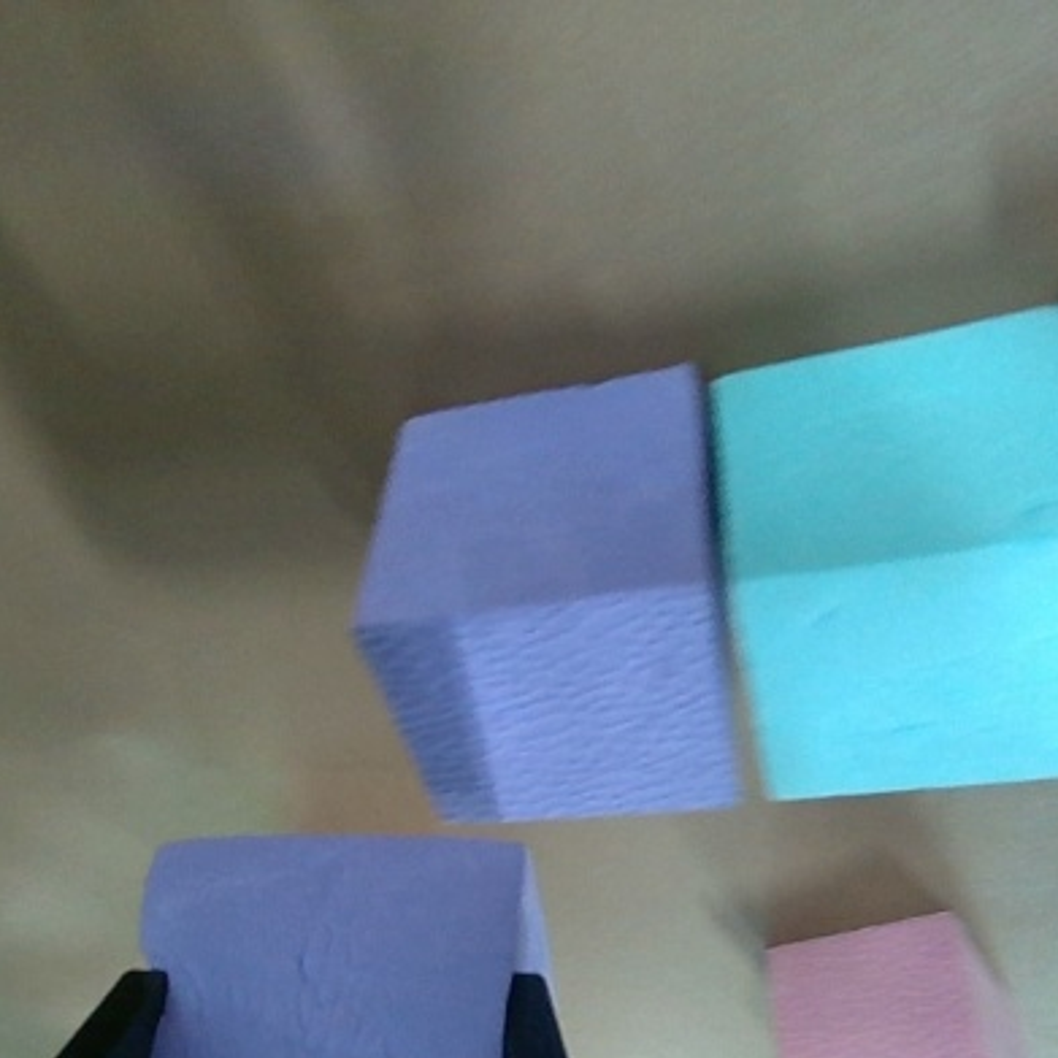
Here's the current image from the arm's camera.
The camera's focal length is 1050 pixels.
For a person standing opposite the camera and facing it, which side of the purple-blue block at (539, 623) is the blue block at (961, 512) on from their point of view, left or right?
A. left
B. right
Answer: A. left
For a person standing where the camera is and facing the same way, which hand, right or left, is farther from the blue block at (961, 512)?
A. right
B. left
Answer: B. left
